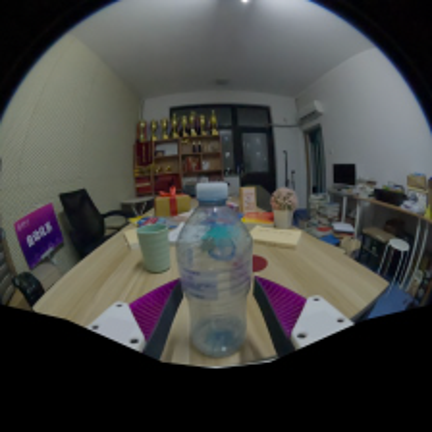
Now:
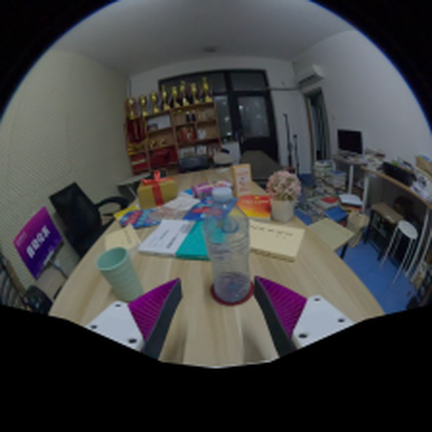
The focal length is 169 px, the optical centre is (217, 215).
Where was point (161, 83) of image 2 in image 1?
[172, 111]
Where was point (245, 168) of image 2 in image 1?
[251, 190]
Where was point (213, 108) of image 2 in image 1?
[218, 142]
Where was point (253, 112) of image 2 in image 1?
[254, 149]
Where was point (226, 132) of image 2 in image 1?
[227, 166]
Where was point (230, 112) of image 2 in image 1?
[234, 147]
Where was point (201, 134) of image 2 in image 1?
[205, 165]
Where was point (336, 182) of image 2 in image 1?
[330, 212]
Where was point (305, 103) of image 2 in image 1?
[304, 139]
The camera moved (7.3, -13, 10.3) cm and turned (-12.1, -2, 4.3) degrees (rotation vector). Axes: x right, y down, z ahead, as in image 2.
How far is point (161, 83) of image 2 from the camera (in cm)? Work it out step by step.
Match in image 1: (172, 111)
Lens distortion: too large to triangulate
Depth by eye: about 256.9 cm
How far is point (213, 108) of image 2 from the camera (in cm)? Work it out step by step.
Match in image 1: (218, 142)
Lens distortion: too large to triangulate
Depth by eye: about 280.5 cm
